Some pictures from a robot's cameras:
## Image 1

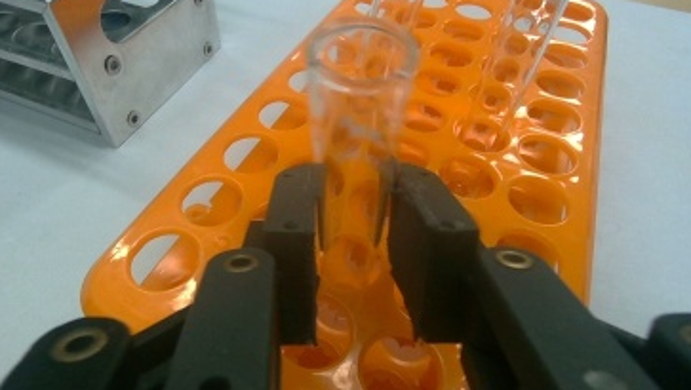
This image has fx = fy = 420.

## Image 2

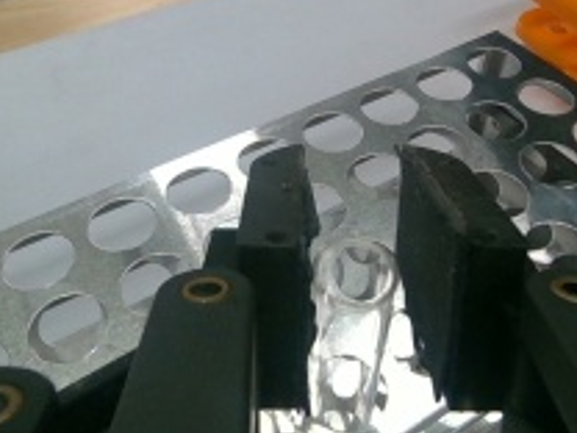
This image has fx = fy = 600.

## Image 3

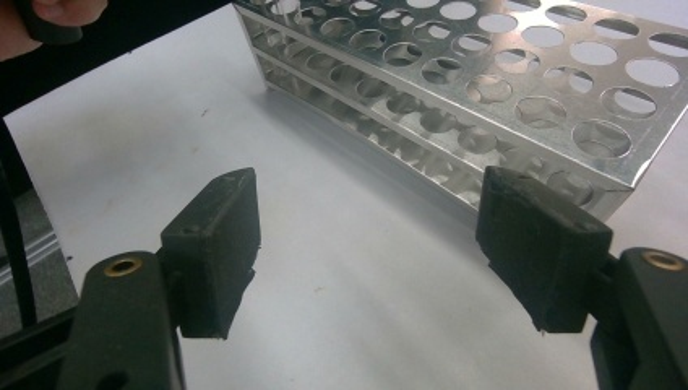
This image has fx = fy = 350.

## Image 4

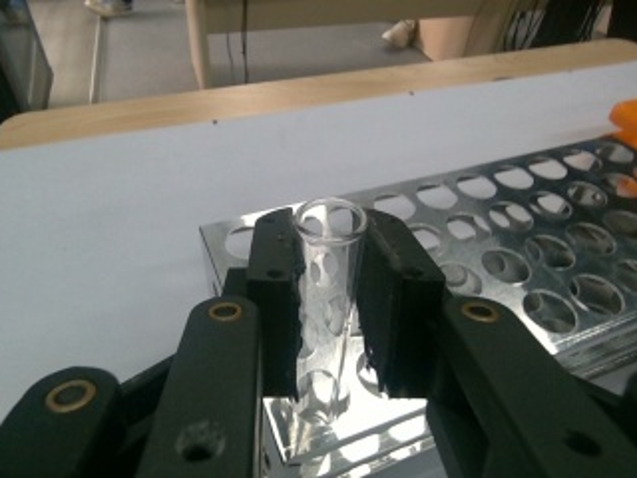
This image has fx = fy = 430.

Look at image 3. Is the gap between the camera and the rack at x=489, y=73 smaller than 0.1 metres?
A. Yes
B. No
B. No

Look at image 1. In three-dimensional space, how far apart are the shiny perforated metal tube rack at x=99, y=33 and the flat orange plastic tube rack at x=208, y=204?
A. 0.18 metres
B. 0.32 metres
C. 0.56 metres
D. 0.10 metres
D. 0.10 metres

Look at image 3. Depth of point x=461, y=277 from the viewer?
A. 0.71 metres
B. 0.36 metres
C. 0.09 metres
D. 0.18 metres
D. 0.18 metres

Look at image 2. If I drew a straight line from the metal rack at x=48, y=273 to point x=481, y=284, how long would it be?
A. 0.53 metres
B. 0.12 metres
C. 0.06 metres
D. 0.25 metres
B. 0.12 metres

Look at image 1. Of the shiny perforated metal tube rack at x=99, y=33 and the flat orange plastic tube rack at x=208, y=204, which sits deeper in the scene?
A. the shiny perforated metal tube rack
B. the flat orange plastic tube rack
A. the shiny perforated metal tube rack

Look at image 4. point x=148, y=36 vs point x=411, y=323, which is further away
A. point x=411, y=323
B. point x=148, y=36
B. point x=148, y=36

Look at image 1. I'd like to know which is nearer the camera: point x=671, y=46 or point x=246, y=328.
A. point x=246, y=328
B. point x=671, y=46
A. point x=246, y=328

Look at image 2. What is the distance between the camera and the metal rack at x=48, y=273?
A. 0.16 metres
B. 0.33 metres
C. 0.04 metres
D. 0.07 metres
A. 0.16 metres

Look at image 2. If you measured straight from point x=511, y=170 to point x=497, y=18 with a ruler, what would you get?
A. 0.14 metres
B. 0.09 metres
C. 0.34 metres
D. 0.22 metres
D. 0.22 metres

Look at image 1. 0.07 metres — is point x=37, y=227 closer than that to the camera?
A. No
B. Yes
A. No

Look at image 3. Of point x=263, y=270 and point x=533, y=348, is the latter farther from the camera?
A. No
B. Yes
A. No

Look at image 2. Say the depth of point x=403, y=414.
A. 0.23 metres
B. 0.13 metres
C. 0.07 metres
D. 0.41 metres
B. 0.13 metres

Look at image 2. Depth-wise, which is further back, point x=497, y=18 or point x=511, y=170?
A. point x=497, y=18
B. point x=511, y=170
A. point x=497, y=18

